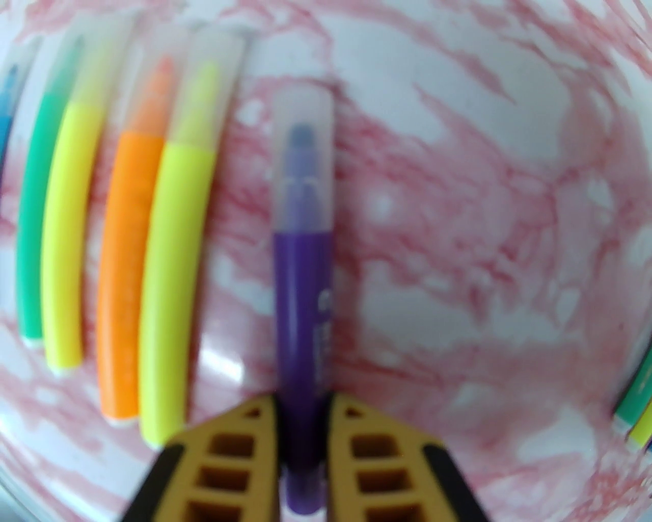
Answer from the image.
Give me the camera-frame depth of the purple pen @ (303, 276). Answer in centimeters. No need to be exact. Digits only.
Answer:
8
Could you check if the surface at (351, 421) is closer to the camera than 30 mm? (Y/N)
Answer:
N
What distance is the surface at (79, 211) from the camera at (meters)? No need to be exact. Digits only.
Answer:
0.09
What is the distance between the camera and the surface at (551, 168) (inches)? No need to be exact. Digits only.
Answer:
3
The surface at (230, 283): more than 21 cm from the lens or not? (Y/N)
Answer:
N
